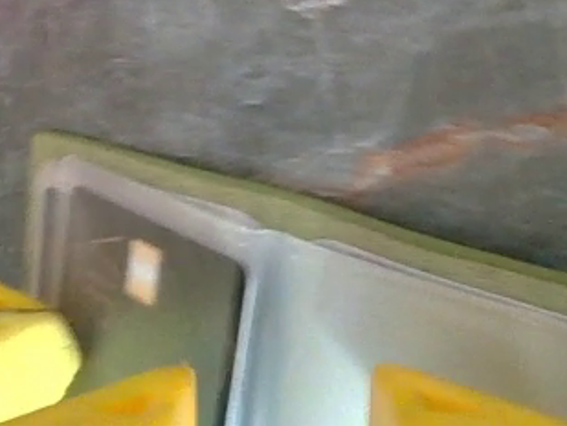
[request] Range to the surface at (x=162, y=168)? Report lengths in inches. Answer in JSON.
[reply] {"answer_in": 5.6}
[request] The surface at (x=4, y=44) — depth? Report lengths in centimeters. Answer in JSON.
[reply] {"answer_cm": 17.9}
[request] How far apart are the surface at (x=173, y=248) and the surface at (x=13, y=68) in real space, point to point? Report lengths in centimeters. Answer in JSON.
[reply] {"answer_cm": 7.4}
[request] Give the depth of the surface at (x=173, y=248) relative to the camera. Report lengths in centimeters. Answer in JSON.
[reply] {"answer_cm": 13.8}
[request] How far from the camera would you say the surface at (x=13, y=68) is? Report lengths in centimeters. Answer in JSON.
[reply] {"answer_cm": 17.7}
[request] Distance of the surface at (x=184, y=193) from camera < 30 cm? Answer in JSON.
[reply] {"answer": true}
